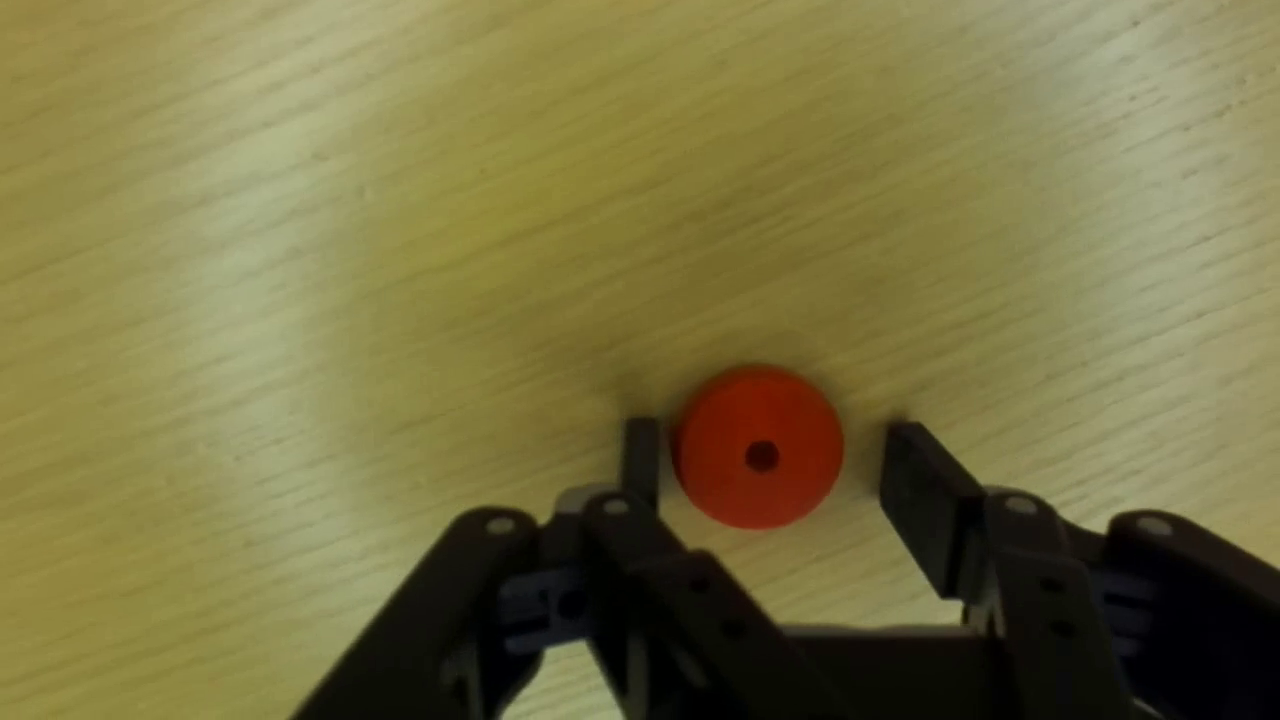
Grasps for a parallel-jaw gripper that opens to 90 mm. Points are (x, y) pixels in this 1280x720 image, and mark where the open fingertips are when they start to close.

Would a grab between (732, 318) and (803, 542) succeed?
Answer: Yes

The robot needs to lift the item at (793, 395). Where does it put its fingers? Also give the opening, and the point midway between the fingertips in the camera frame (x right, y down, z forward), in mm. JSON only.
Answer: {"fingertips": [[637, 493], [875, 387]], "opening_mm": 59, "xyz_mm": [25, 17, 166]}

